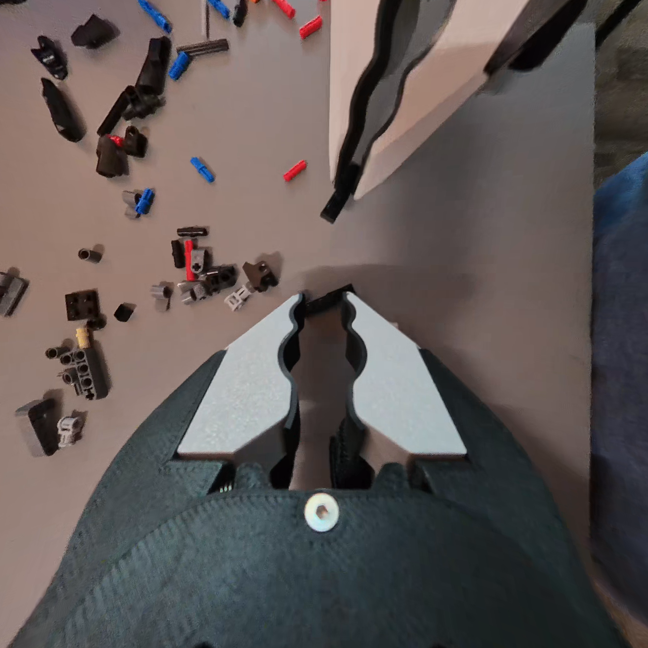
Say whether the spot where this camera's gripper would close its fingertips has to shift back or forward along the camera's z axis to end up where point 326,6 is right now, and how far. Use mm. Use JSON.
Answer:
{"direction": "forward", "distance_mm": 20}

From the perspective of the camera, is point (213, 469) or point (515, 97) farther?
point (515, 97)

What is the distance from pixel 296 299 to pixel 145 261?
10.8 centimetres

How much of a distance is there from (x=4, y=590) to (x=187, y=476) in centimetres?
21.9

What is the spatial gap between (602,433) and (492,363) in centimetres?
6.7

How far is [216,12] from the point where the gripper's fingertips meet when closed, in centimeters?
19.5

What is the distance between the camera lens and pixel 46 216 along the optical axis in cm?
16.7

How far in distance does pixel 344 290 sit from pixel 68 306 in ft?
0.538

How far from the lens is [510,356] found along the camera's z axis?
0.531ft

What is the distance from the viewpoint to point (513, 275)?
164 millimetres

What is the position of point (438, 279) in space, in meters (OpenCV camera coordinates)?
(0.069, -0.027, 0.164)

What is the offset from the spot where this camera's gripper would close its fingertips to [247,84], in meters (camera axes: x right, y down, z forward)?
(-0.048, -0.134, 0.018)

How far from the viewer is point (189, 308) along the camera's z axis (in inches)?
6.47

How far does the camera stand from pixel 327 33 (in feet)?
0.561

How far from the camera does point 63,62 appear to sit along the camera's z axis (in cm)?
17.0

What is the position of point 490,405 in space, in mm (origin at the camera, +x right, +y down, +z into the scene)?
(98, 48, 161)

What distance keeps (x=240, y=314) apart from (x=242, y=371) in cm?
8.5

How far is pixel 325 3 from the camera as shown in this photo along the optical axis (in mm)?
172

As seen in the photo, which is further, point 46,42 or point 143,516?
point 46,42

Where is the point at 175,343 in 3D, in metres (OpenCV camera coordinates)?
(-0.089, 0.011, 0.163)

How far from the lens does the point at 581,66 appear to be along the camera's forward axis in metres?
0.169

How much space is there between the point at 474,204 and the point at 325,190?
0.092 metres

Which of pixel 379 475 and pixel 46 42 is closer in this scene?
pixel 379 475

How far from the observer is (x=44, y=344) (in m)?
0.163

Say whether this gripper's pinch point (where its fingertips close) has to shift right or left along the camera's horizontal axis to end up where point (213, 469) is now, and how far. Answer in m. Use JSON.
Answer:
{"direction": "left", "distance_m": 0.024}
